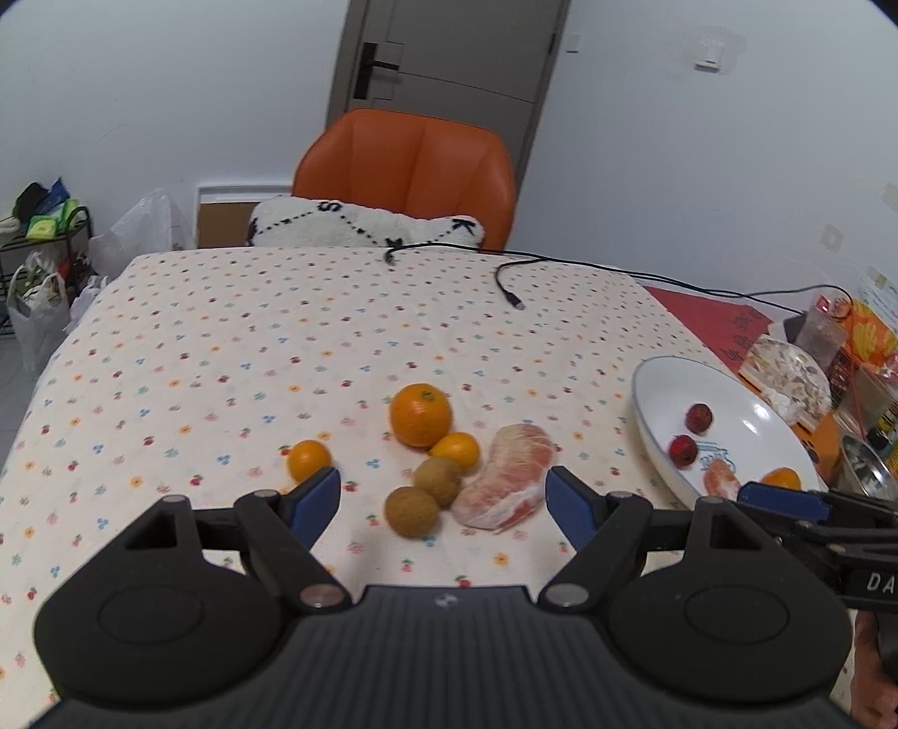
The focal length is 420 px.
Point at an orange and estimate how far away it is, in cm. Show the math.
Location: (419, 408)
Opposite edges: (420, 383), (420, 447)
Span in pixels = 447 - 383 = 64 px
True span ≈ 3.8 cm
Depth = focal length · true span / span in pixels = 420 · 3.8 / 64 = 24.9 cm
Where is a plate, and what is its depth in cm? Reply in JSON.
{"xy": [746, 434], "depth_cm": 32.0}
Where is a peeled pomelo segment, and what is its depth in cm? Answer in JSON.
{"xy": [509, 487], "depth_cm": 22.1}
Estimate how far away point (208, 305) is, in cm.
32.9
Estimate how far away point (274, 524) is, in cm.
8.2
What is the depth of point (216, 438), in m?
0.222
